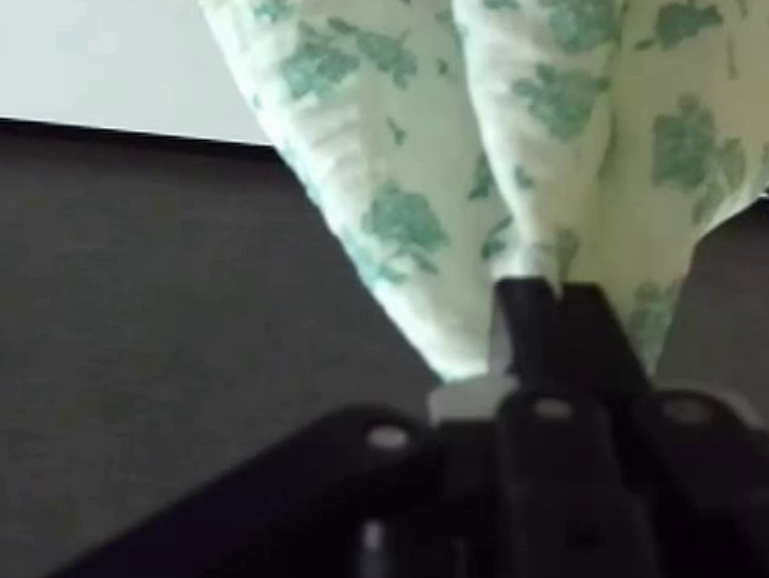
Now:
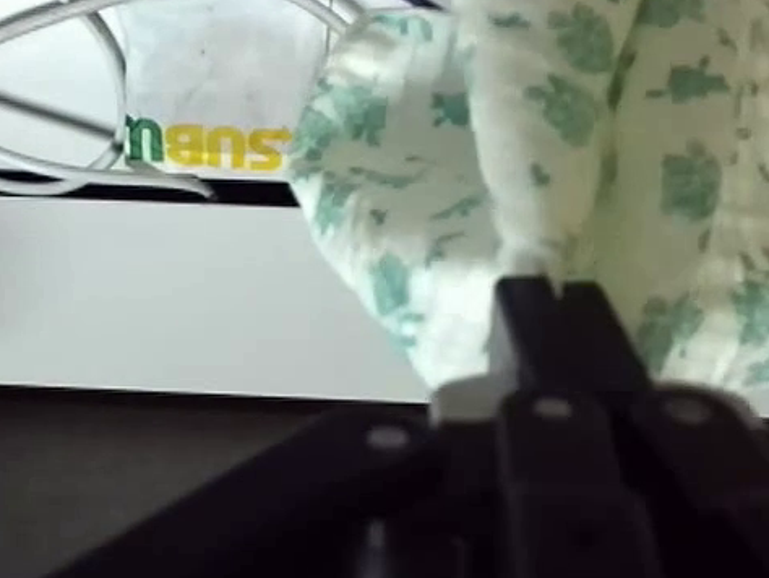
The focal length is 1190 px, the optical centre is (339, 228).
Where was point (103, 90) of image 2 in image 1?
out of view
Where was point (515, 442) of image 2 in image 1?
on the gripper
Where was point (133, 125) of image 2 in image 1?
out of view
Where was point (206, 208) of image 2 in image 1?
out of view
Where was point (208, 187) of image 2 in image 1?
out of view
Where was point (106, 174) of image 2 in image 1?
out of view
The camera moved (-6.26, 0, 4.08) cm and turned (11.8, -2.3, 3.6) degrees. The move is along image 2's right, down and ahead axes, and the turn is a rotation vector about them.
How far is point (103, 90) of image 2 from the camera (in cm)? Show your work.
In image 1: out of view, so can't triangulate
Estimated depth: about 72.3 cm
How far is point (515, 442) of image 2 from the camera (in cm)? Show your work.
In image 1: it moves with the camera, so can't triangulate
Estimated depth: about 12.2 cm
